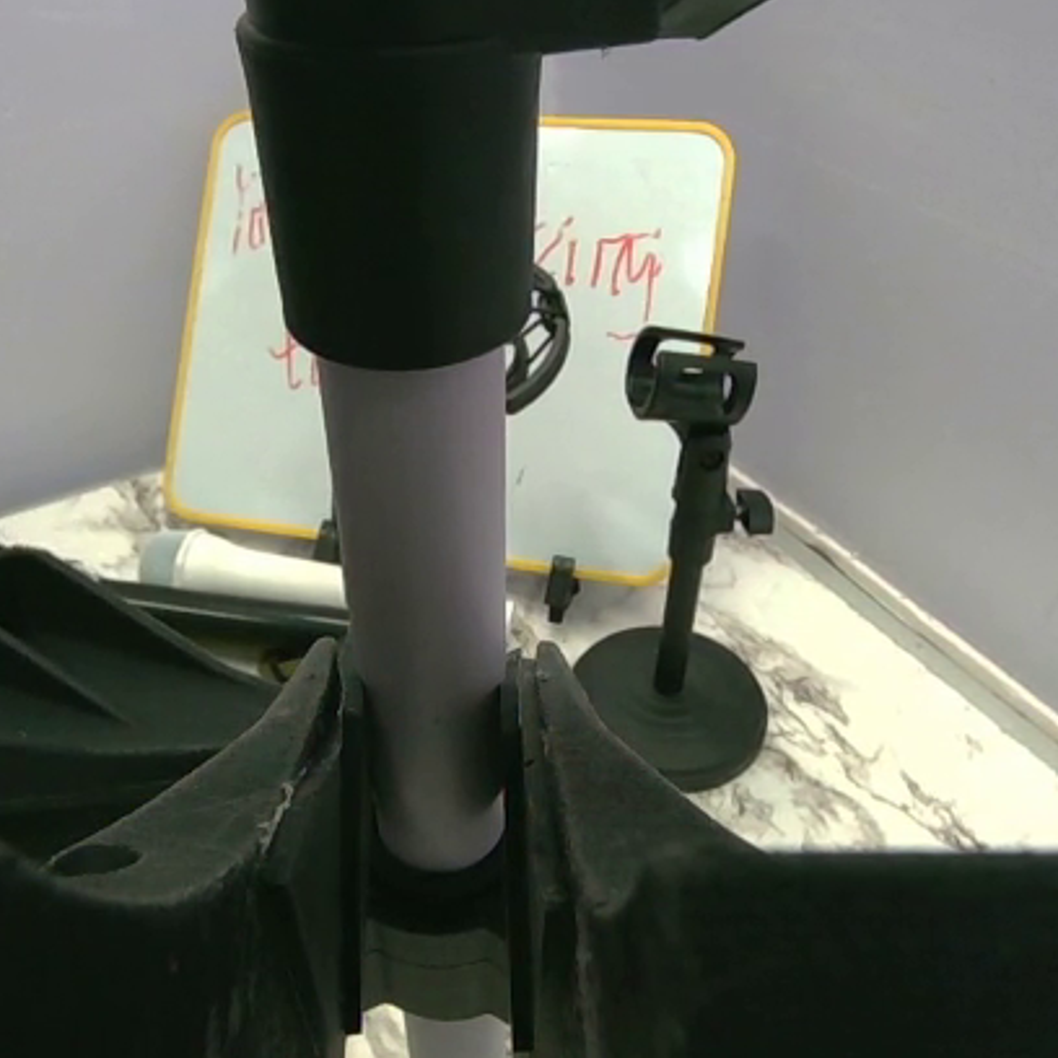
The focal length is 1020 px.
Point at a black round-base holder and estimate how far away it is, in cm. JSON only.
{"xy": [698, 735], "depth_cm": 53.9}
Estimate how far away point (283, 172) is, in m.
0.084
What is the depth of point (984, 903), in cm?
3.3
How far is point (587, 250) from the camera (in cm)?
61.6
